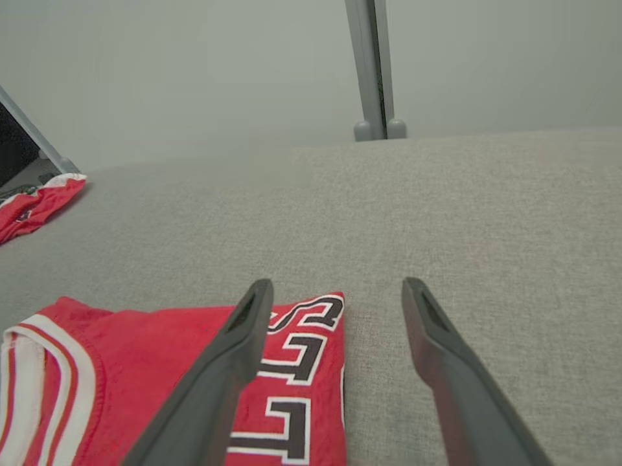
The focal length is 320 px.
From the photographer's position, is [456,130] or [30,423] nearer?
[30,423]

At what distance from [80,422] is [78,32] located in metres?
0.88

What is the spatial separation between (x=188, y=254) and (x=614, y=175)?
349mm

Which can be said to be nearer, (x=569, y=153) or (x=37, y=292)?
(x=569, y=153)

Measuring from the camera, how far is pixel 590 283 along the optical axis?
170mm

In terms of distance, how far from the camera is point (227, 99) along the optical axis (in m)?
0.75

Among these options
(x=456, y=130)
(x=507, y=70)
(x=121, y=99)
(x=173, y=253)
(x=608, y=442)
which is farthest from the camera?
(x=121, y=99)

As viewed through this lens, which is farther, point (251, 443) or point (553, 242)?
point (553, 242)

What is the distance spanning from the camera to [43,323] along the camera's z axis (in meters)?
0.21

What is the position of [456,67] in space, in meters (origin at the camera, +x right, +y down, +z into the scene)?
(0.255, -0.290, 0.564)

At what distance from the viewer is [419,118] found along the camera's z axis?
2.112ft

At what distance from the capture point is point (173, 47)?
0.70 metres

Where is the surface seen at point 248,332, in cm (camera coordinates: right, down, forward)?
(-1.6, 2.6, 8.1)

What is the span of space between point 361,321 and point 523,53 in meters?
0.58

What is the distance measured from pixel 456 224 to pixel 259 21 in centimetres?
58.2

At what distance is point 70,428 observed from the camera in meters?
0.15

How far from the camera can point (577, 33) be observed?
47.6 cm

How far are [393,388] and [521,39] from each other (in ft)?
1.98

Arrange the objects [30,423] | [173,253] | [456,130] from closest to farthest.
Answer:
[30,423], [173,253], [456,130]

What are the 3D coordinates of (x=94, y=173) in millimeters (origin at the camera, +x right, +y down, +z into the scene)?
(-338, -92, 524)

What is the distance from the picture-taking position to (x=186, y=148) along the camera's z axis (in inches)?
34.59

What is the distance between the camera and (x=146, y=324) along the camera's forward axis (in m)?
0.20
